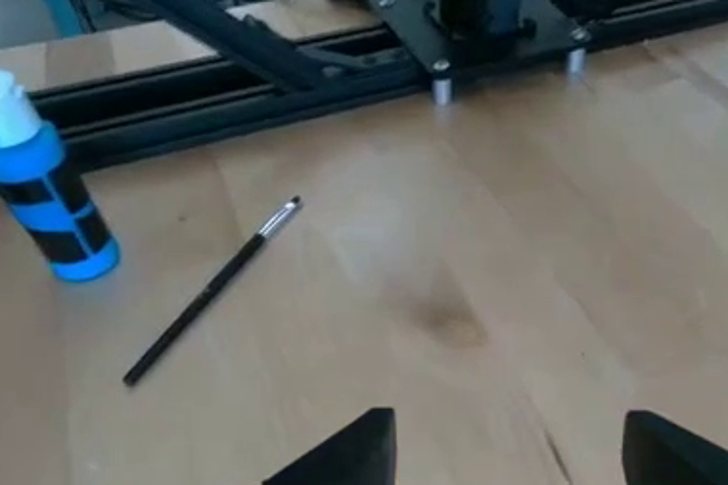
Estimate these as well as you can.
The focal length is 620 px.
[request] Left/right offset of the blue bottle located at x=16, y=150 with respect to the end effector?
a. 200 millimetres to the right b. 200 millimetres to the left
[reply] b.
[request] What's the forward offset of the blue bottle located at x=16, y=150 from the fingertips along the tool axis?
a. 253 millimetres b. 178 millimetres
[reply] b.
